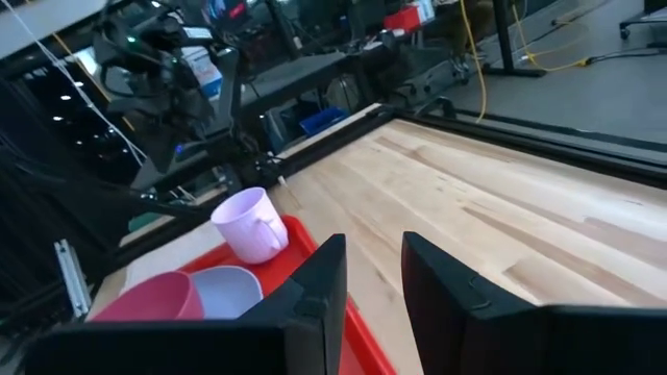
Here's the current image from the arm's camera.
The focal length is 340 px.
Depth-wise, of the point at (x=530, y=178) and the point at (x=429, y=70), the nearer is the point at (x=530, y=178).
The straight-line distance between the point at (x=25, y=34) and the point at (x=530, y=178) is 3.889 meters.
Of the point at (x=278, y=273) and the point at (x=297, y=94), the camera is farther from the point at (x=297, y=94).
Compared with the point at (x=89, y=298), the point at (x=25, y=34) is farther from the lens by 2.142 meters.
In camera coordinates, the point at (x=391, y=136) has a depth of 0.736 meters.
